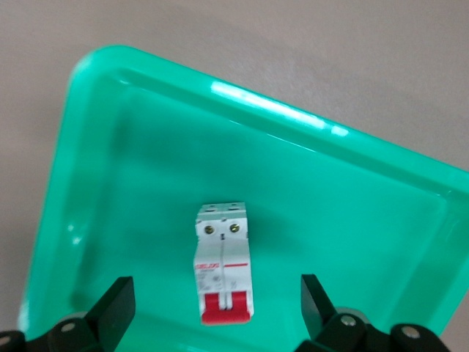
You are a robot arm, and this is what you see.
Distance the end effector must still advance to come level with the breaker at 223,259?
In the gripper's forward direction, the gap from the tips to the breaker at 223,259 measures 0.018 meters.
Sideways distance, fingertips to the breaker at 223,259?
Compared with the fingertips, the breaker at 223,259 sits off to the side by 0.003 meters to the right.
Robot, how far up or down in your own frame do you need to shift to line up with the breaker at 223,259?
In the end effector frame, the vertical misalignment between the approach axis and the breaker at 223,259 is 0.005 meters up.
